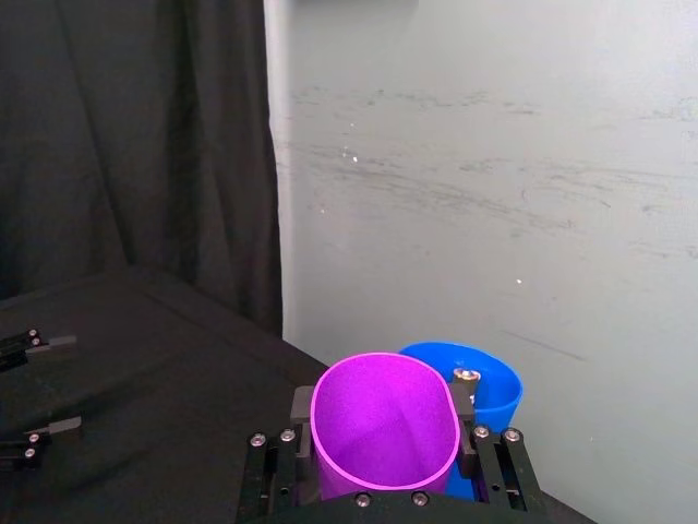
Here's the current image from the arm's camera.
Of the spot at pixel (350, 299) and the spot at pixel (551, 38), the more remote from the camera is the spot at pixel (350, 299).
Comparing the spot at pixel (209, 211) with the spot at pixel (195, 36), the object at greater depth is the spot at pixel (209, 211).
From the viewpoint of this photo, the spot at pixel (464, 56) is 58.2 cm away.
